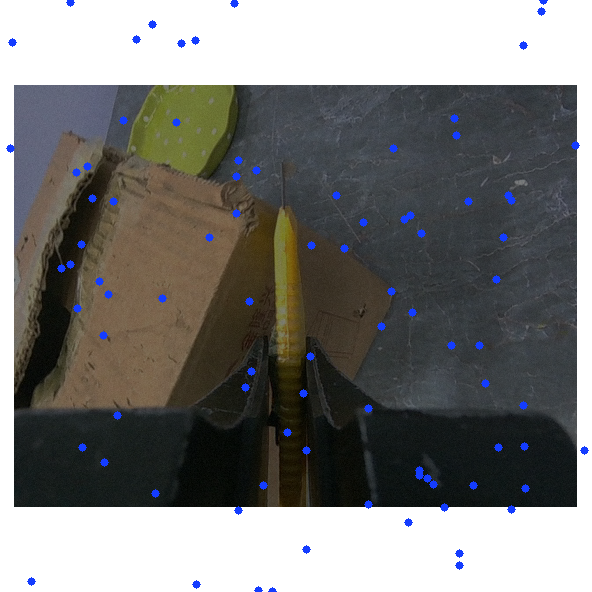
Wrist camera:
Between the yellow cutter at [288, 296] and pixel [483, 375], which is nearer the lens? yellow cutter at [288, 296]
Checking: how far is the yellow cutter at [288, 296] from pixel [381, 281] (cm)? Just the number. 16.3
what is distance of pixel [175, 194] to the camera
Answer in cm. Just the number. 13.6
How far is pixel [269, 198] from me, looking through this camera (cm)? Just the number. 36.2
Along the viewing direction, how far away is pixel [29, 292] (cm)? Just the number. 18.2
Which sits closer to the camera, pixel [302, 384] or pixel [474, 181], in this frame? pixel [302, 384]
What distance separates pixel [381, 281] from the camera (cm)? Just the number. 26.1
